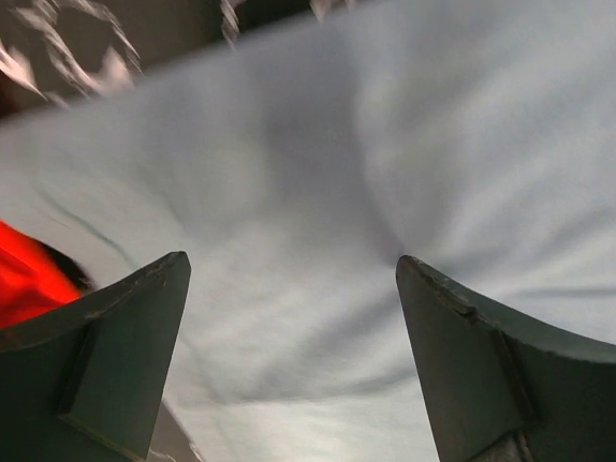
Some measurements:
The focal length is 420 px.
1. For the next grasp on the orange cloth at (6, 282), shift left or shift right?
Left.
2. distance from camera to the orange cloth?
16.3 cm.
